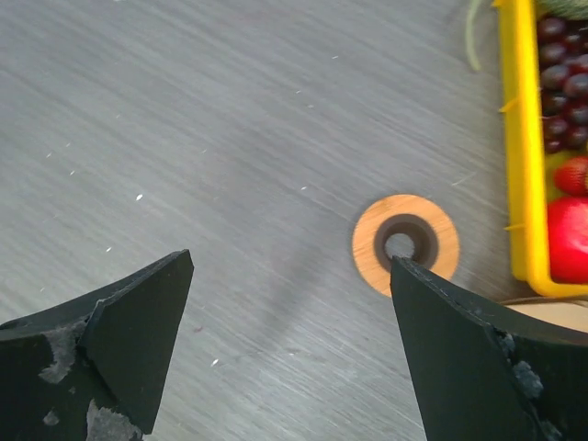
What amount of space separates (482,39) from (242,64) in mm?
269

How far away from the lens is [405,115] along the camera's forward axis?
0.383m

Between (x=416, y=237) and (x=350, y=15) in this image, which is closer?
(x=416, y=237)

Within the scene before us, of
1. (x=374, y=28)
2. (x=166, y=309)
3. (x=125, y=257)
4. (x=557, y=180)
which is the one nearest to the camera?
(x=166, y=309)

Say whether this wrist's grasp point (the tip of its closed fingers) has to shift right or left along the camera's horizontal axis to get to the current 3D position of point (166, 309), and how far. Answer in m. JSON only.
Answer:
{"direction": "left", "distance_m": 0.042}

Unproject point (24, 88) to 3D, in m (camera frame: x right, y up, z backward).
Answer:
(-0.305, 0.148, -0.400)

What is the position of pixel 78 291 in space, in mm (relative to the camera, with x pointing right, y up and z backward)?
(-220, -73, -362)

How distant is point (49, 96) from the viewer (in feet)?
1.305

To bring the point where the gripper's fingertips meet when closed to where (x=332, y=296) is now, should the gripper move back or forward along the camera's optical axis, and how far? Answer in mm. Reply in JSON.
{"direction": "forward", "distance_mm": 206}

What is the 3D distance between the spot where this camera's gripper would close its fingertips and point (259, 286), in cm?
21.7

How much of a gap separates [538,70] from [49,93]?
0.514m

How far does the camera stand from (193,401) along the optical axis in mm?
342

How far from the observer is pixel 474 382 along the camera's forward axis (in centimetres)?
8.1

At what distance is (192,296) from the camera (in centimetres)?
35.9

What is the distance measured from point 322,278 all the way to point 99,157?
0.271 metres

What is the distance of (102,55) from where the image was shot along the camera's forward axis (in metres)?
0.405

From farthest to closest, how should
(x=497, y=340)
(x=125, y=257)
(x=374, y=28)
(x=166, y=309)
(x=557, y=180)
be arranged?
(x=374, y=28)
(x=125, y=257)
(x=557, y=180)
(x=166, y=309)
(x=497, y=340)

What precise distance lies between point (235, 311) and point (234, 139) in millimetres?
180

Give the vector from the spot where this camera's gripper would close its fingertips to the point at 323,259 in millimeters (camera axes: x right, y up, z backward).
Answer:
(31, -21, -212)

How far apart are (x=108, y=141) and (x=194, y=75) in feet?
0.387

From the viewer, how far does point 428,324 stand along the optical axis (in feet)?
0.355

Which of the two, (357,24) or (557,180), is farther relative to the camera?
(357,24)

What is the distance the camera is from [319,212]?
369 millimetres

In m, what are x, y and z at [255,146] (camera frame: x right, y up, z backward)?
(-0.042, 0.078, -0.382)

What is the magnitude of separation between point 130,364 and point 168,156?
31.8 cm

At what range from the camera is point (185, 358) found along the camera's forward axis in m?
0.349
